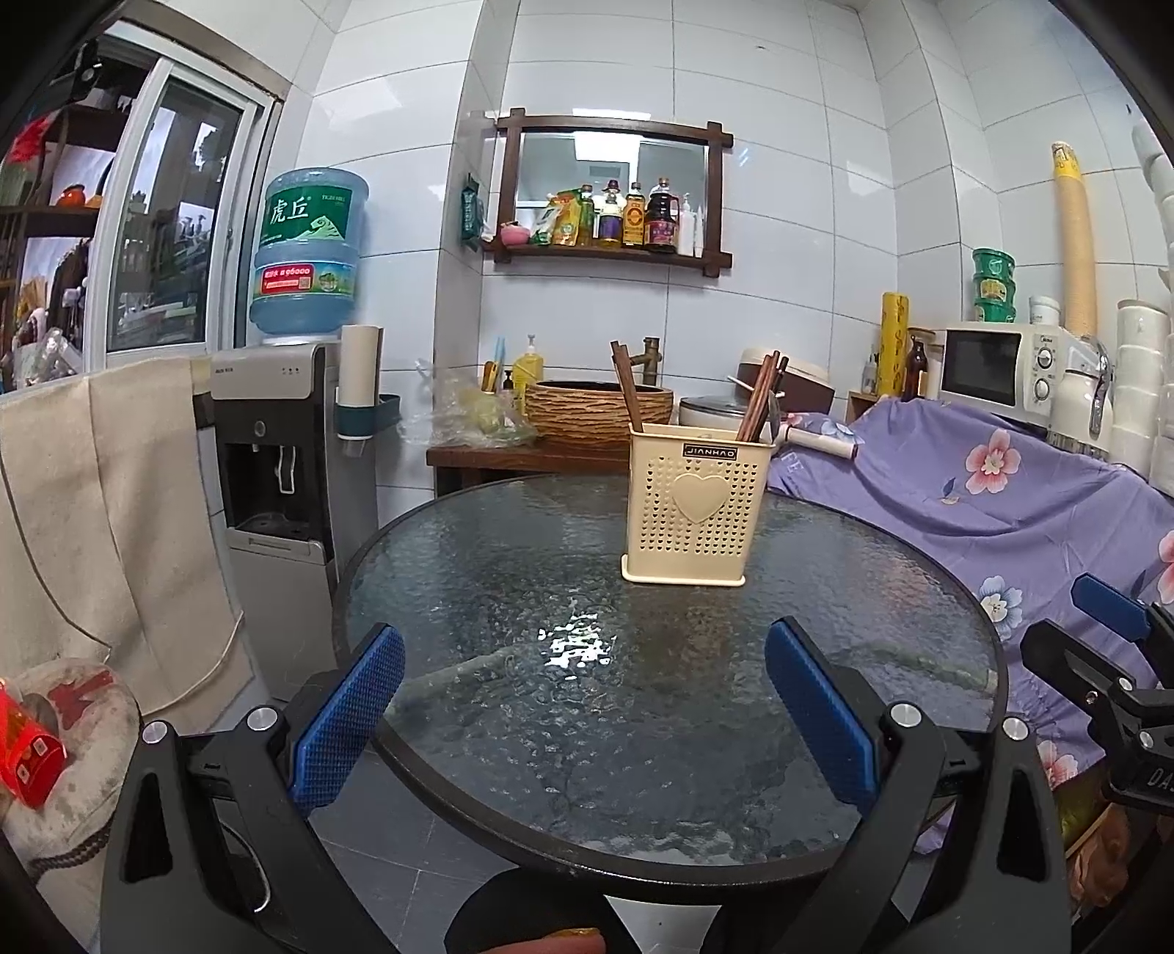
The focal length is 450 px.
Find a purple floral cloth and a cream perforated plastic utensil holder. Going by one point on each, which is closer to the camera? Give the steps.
Purple floral cloth: pixel (947, 459), depth ~ 85.0 cm
Cream perforated plastic utensil holder: pixel (695, 481), depth ~ 42.4 cm
Comparison: 42.4 < 85.0
Closer: cream perforated plastic utensil holder
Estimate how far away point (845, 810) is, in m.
0.184
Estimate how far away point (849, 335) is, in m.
1.332
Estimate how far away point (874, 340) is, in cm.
133.0
